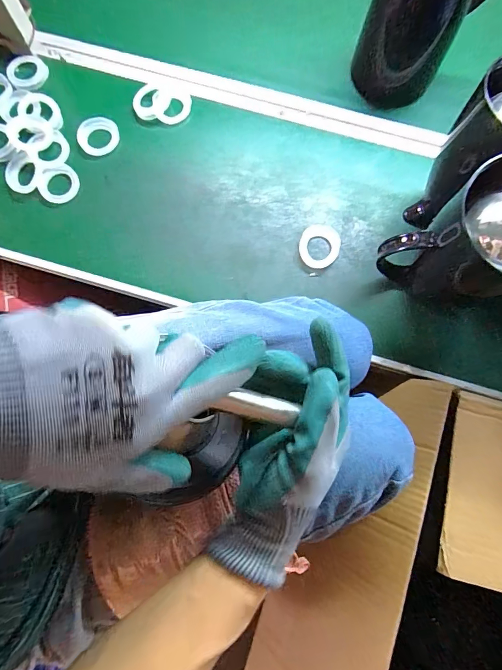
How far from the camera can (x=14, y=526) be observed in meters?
0.325

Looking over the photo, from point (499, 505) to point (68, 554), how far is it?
18.19 inches

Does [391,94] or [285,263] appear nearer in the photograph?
[285,263]

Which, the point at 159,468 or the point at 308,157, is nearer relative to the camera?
the point at 159,468

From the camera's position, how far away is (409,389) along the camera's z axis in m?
0.484

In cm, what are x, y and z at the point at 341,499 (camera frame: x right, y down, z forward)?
(7.9, 14.5, 33.0)

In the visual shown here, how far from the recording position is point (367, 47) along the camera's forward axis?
0.553 metres

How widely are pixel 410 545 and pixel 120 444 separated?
37.9cm

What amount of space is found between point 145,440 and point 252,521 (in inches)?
4.61

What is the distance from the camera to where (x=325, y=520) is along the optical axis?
1.110 feet

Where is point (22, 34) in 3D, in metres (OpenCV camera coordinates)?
(-0.340, -0.445, 0.558)

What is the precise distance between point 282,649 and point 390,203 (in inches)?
24.80

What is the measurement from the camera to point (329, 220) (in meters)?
0.544

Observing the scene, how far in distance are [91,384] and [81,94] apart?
59.8cm

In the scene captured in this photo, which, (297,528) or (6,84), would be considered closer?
(297,528)

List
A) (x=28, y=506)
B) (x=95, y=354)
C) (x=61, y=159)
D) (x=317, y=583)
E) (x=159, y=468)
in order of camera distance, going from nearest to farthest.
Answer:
(x=95, y=354) < (x=159, y=468) < (x=28, y=506) < (x=317, y=583) < (x=61, y=159)

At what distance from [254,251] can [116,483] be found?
1.268 ft

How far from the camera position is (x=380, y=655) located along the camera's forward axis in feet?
1.298

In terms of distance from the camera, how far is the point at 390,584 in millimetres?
413

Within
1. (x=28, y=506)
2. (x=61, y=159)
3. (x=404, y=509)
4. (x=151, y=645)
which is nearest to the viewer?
(x=151, y=645)

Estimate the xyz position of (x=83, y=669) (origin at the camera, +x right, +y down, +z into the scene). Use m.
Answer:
(-0.113, 0.226, 0.254)

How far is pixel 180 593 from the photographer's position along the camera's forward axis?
26.8cm

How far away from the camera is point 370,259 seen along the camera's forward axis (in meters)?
0.536
